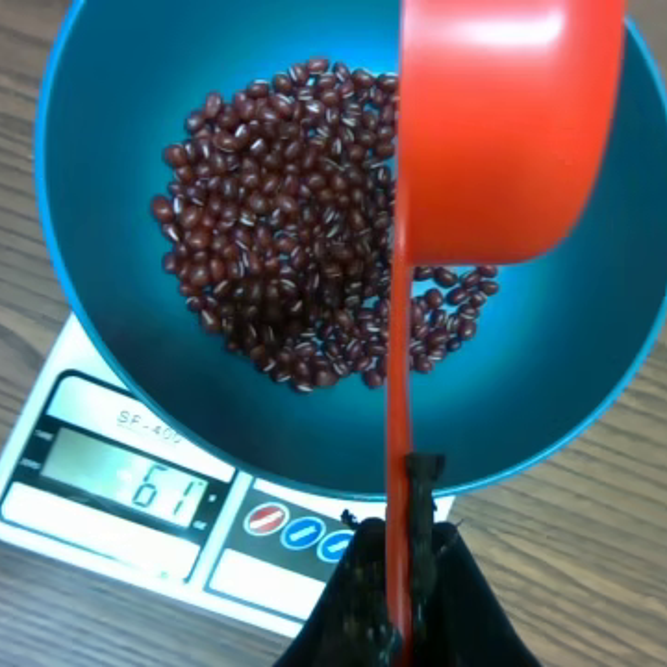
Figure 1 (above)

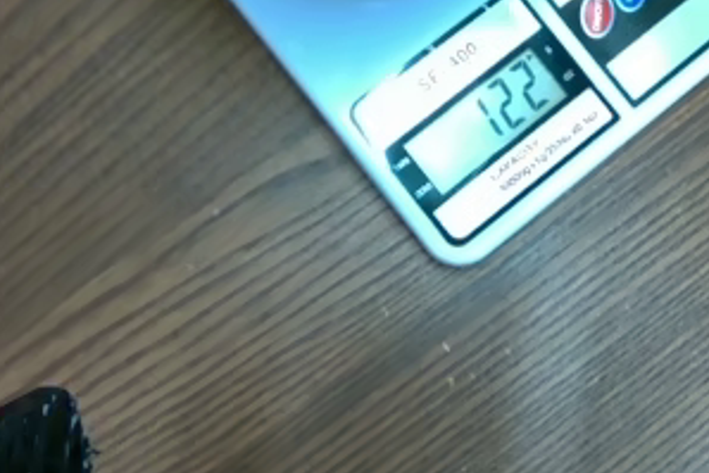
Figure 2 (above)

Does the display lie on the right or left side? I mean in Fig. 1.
left

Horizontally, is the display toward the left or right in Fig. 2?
right

